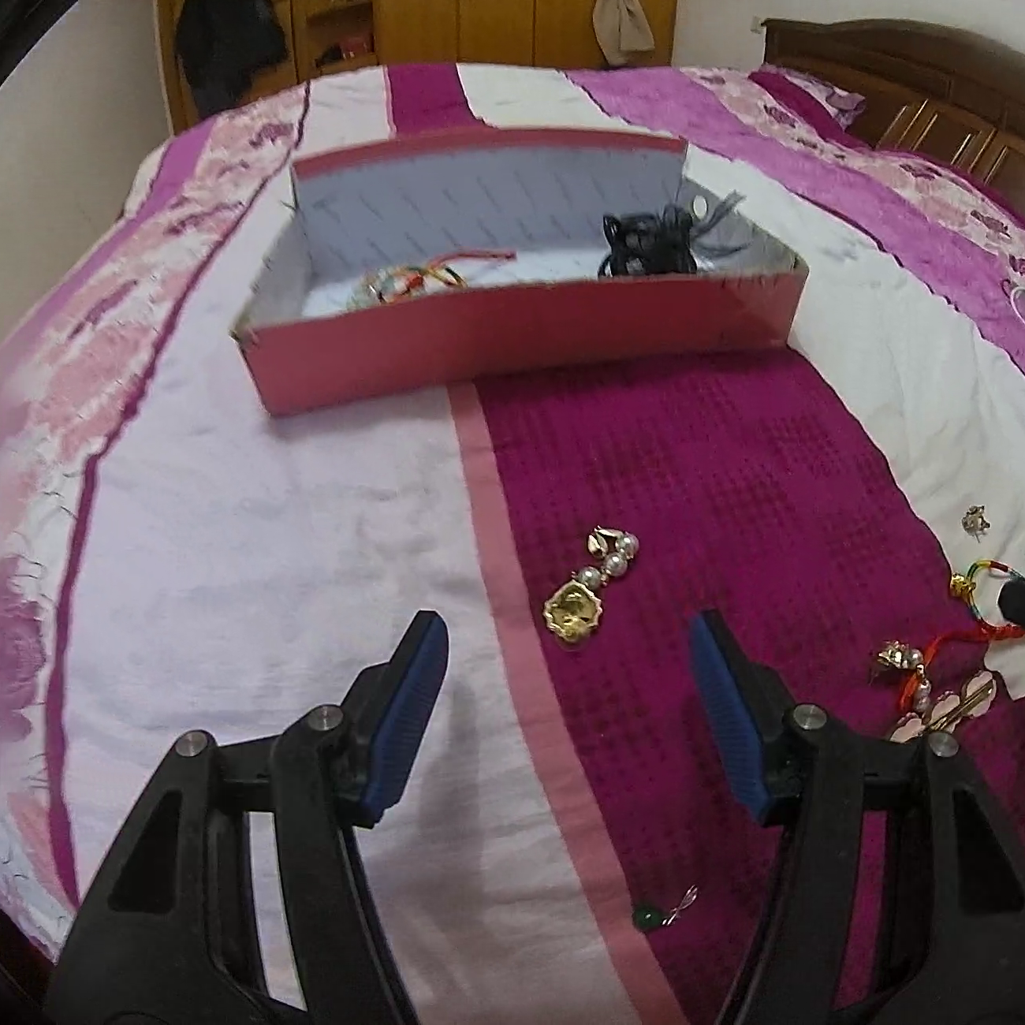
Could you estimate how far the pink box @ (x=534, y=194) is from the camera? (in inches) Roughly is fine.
Approx. 11 inches.
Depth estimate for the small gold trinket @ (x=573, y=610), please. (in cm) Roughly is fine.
Approx. 15 centimeters.
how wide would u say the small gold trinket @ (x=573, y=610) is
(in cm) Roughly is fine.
Approx. 2 centimeters.
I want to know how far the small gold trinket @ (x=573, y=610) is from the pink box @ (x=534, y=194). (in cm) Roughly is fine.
Approx. 28 centimeters.
